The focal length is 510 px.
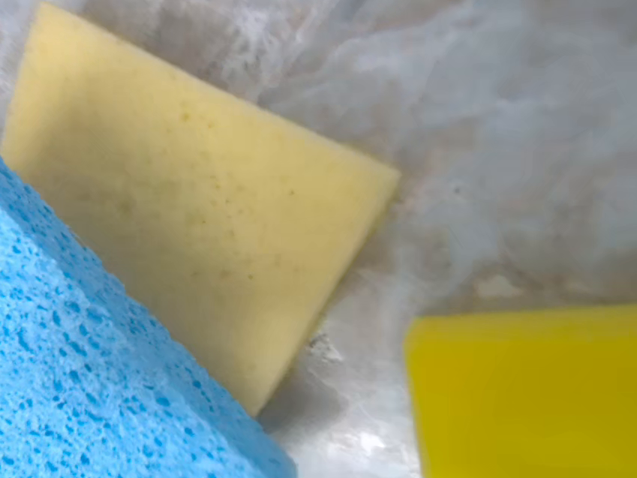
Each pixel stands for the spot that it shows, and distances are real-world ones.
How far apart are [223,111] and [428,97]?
4.9cm

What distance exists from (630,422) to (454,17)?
0.08 meters

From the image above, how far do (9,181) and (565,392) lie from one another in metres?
0.13

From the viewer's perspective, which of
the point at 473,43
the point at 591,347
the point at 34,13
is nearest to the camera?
the point at 591,347

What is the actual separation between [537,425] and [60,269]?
104 millimetres

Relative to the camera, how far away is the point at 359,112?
5.65 inches

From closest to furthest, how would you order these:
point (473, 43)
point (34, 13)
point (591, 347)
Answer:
point (591, 347)
point (473, 43)
point (34, 13)

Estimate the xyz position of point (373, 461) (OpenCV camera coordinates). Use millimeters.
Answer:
(13, 58, 152)

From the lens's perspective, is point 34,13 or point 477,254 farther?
point 34,13

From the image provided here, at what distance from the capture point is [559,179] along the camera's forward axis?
0.14 m

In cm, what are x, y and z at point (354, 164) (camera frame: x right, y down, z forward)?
(0.7, -1.6, 13.3)

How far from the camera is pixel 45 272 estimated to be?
0.364 feet

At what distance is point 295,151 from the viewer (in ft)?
0.44

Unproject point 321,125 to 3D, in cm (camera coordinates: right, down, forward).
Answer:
(-0.1, -2.8, 14.6)

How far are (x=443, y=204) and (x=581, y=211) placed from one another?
0.03 metres

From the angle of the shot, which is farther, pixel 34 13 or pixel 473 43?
pixel 34 13

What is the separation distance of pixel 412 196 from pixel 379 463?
6.8 cm

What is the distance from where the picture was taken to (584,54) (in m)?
0.13

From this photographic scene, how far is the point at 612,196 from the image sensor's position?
0.14 metres

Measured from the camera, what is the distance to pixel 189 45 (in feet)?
0.50

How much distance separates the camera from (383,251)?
5.72 inches

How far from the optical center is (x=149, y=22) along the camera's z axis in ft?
0.51

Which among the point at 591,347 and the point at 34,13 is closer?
the point at 591,347
